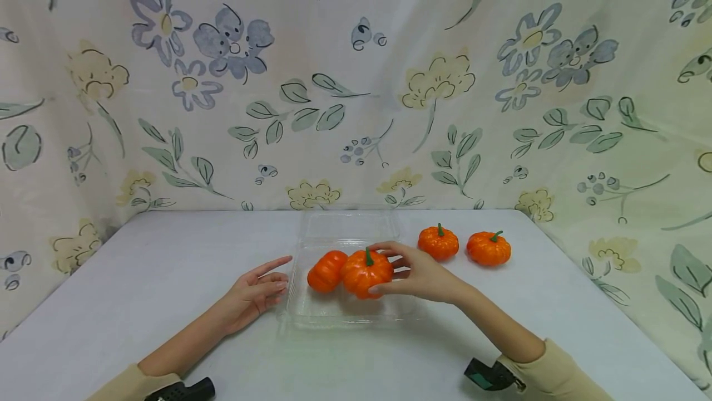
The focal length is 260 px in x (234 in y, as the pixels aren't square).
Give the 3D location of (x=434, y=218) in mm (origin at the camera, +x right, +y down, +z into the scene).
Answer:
(203, 52, 675)

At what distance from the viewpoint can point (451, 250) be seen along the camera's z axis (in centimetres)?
52.7

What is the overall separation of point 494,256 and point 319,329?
0.363m

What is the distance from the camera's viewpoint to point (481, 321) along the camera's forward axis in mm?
323

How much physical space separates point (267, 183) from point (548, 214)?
0.689 metres

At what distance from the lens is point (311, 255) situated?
1.806 feet

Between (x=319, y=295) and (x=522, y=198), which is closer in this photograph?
(x=319, y=295)

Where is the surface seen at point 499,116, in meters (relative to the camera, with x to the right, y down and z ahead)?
(0.300, -0.196, 0.545)

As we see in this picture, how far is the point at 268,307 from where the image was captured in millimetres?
426

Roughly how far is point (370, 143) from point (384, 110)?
0.082m

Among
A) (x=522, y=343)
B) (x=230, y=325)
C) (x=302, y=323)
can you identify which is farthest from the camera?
(x=302, y=323)

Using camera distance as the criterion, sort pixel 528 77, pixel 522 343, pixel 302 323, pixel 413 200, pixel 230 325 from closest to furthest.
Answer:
pixel 522 343, pixel 230 325, pixel 302 323, pixel 528 77, pixel 413 200

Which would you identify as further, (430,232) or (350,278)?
(430,232)

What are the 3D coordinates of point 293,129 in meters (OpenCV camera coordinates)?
(-0.131, -0.162, 0.538)

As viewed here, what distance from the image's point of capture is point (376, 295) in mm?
379

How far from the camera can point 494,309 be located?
1.030 feet

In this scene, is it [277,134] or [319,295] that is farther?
[277,134]

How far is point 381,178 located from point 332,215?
0.166 metres

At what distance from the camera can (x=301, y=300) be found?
457mm

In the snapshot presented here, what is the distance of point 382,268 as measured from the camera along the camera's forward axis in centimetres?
39.9

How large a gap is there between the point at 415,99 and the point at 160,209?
663mm

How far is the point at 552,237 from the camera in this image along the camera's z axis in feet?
2.077

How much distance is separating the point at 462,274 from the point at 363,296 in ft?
0.821
